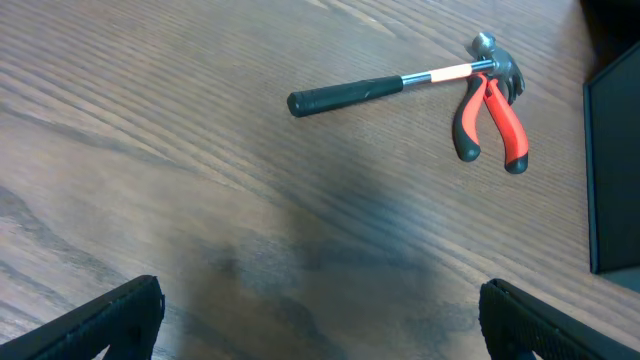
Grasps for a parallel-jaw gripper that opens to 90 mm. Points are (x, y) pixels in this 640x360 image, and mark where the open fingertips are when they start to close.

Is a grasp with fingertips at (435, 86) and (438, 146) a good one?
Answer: No

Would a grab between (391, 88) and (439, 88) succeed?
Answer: No

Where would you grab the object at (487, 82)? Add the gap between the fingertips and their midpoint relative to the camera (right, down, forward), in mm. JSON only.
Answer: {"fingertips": [[414, 108], [416, 69]], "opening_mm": 40, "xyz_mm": [70, -70, 244]}

